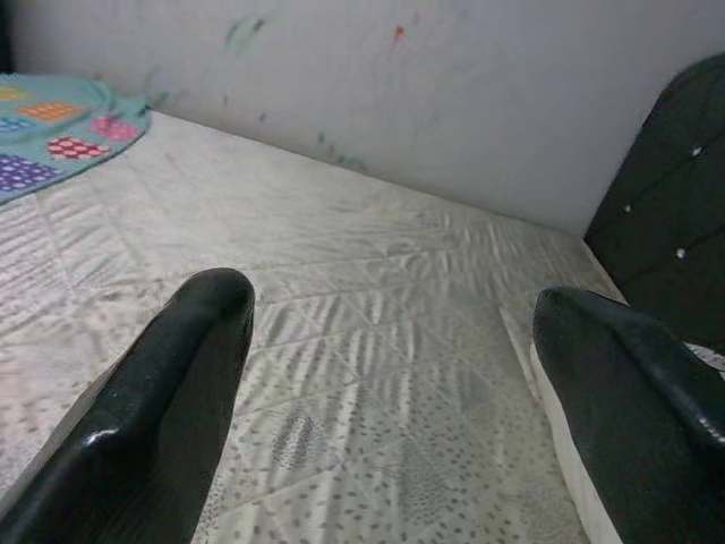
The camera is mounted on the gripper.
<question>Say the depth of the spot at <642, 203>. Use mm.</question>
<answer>Close to 1074 millimeters.</answer>
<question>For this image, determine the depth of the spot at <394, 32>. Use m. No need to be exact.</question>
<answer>1.19 meters.</answer>
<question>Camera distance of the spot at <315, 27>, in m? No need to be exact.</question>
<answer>It's 1.22 meters away.</answer>
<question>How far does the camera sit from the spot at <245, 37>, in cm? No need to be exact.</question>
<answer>The depth is 125 centimeters.</answer>
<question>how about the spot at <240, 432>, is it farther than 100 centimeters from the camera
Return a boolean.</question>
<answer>false</answer>
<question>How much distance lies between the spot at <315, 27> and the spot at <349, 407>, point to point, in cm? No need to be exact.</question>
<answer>Around 105 centimeters.</answer>
